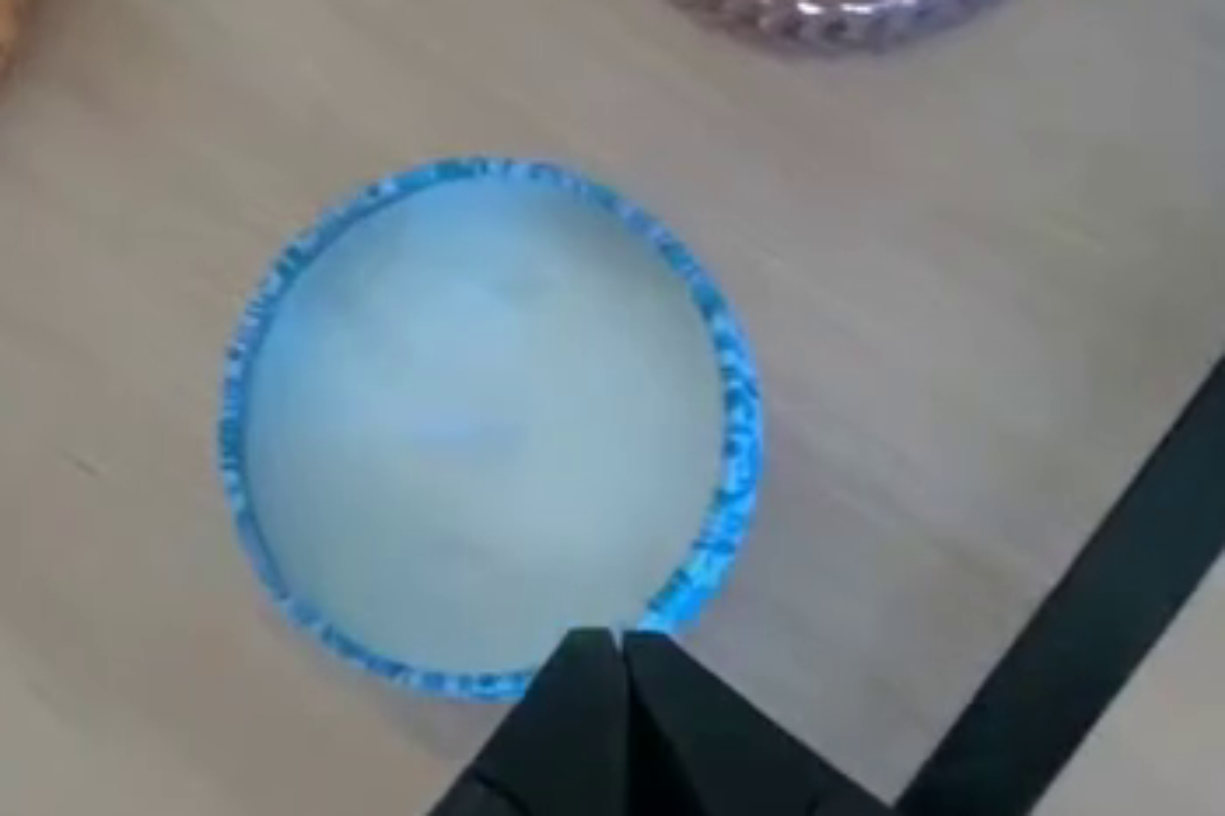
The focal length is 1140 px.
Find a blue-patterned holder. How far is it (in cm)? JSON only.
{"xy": [701, 576], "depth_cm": 12.5}
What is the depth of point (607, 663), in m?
0.097
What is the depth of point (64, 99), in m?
0.175
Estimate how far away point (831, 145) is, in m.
0.155
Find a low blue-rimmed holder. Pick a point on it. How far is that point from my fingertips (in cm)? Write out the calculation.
Where the fingertips would meet: at (630, 683), depth ≈ 10.9 cm
Low blue-rimmed holder: at (421, 330), depth ≈ 13.3 cm
Ahead = object depth - fingertip depth = 13.3 - 10.9 = 2.4 cm
Right of the fingertips ≈ -2.2 cm
Down from the fingertips ≈ -3.7 cm
Total distance = √(ahead² + right² + down²) = √(2.4² + (-2.2)² + (-3.7)²) = 4.9 cm
